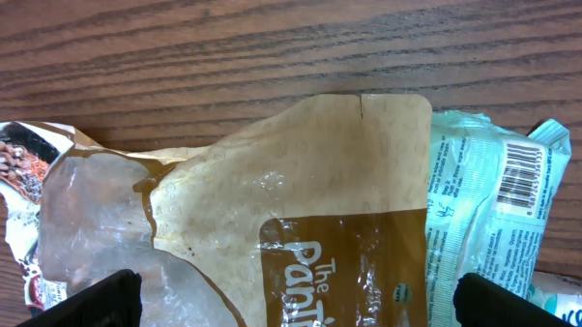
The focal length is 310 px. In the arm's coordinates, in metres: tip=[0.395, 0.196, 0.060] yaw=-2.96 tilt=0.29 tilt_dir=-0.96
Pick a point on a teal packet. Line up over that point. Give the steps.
Teal packet: pixel (497, 168)
Spot straight below the gripper: (312, 260)
Gap right in the picture ≈ 0.069 m
Gap up in the picture ≈ 0.032 m
Picture right, in the arm's axes = (cos(yaw), sin(yaw)) = (cos(-2.96), sin(-2.96)) = (-0.984, -0.181)
Picture up, in the arm's axes = (-sin(yaw), cos(yaw)) = (0.181, -0.984)
Move = gap right * picture right + gap up * picture up = 0.069 * (-0.984, -0.181) + 0.032 * (0.181, -0.984) = (-0.062, -0.044) m
New position = tip + move = (0.395, 0.196) + (-0.062, -0.044) = (0.333, 0.152) m
Distance to move = sqrt((-0.062)^2 + (-0.044)^2) = 0.076 m
Lined up to begin with (within 0.02 m)? 0.076 >= 0.02, so no
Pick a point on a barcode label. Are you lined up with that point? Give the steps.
Barcode label: pixel (525, 154)
Spot straight below the gripper: (312, 260)
Gap right in the picture ≈ 0.080 m
Gap up in the picture ≈ 0.038 m
Picture right, in the arm's axes = (cos(yaw), sin(yaw)) = (cos(-2.96), sin(-2.96)) = (-0.984, -0.181)
Picture up, in the arm's axes = (-sin(yaw), cos(yaw)) = (0.181, -0.984)
Move = gap right * picture right + gap up * picture up = 0.080 * (-0.984, -0.181) + 0.038 * (0.181, -0.984) = (-0.072, -0.052) m
New position = tip + move = (0.395, 0.196) + (-0.072, -0.052) = (0.323, 0.144) m
Distance to move = sqrt((-0.072)^2 + (-0.052)^2) = 0.089 m
Lined up (within 0.02 m)? 0.089 >= 0.02, so no
